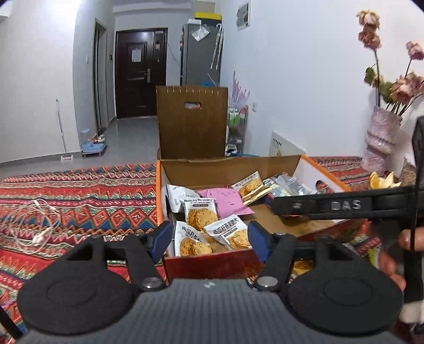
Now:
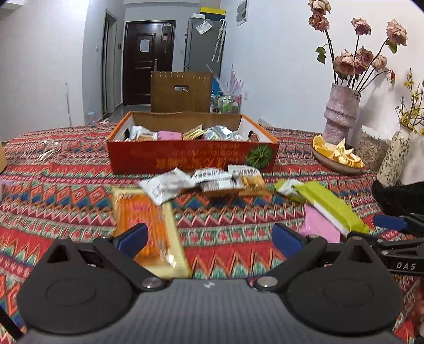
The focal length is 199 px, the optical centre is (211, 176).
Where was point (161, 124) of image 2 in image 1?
[203, 174]
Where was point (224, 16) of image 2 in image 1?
[220, 21]
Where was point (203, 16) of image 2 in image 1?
[199, 21]
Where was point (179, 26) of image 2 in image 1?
[171, 33]
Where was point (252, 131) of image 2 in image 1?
[320, 181]
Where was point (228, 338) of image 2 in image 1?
on the gripper
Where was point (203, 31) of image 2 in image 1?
[200, 38]
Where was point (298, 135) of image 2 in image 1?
[341, 165]
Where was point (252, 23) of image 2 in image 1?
[256, 28]
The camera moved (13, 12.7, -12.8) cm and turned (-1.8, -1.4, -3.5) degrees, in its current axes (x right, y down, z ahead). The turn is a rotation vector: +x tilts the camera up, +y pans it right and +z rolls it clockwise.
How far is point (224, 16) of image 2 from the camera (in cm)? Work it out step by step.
Same point in image 1: (220, 21)
Lens distortion: too large to triangulate
Depth ≈ 227.2 cm
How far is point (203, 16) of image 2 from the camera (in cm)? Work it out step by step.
Same point in image 1: (199, 21)
Lens distortion: too large to triangulate
Depth ≈ 218.6 cm
